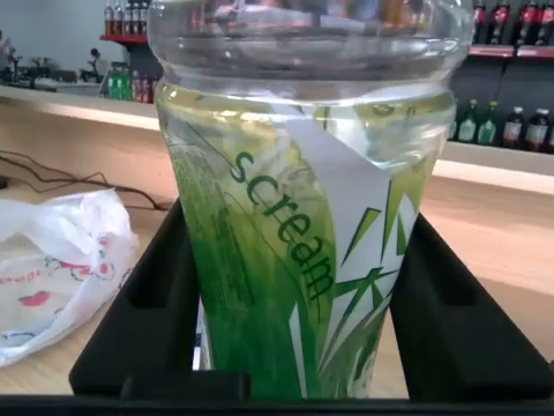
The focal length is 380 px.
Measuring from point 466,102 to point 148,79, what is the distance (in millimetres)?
1989

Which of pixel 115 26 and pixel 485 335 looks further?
pixel 115 26

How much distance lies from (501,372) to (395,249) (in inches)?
1.27

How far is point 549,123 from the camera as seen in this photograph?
1.81 m

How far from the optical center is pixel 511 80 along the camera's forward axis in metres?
1.83

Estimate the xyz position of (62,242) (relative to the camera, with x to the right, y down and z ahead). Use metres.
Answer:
(-0.317, 0.051, 0.542)

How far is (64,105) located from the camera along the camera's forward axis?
660 mm

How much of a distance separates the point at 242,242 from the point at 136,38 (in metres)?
2.69

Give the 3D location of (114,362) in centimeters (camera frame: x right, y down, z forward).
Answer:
(-3.0, 2.9, 6.8)

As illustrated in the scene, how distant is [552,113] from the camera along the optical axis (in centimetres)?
180.0

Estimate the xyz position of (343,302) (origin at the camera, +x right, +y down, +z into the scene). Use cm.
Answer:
(1.6, 2.2, 9.0)

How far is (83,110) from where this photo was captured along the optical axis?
63.8 cm

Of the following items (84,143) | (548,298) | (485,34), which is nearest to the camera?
(548,298)

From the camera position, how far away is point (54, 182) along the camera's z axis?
832 millimetres

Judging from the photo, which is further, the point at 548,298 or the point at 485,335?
the point at 548,298

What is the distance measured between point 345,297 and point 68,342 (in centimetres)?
38.9

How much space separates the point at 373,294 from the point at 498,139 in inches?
85.03

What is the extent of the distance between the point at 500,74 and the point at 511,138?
0.31 metres

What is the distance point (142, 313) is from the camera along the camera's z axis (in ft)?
0.26

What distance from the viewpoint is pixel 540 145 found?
6.028ft

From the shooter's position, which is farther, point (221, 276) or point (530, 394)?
point (221, 276)

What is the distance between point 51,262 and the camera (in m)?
0.52

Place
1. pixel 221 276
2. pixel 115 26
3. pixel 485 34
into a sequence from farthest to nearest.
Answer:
pixel 115 26 → pixel 485 34 → pixel 221 276
